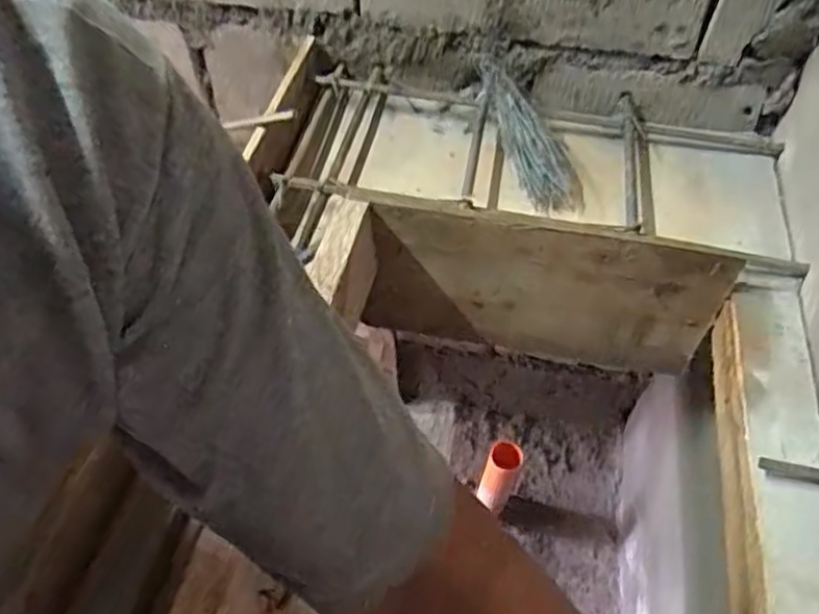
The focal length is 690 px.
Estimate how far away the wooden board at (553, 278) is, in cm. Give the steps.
Endpoints: (373, 239), (733, 287)
True span ~ 40.9 cm
Span in pixels = sqrt((733 - 373)**2 + (287 - 239)**2) = 363 px
Distance = focal length * true span / span in pixels = 690 * 40.9 / 363 = 77.7 cm
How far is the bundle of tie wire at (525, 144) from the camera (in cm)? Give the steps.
Endpoints: (490, 57), (564, 212)
True span ~ 20.2 cm
Span in pixels = sqrt((564 - 490)**2 + (212 - 57)**2) = 172 px
Distance = focal length * true span / span in pixels = 690 * 20.2 / 172 = 81.0 cm
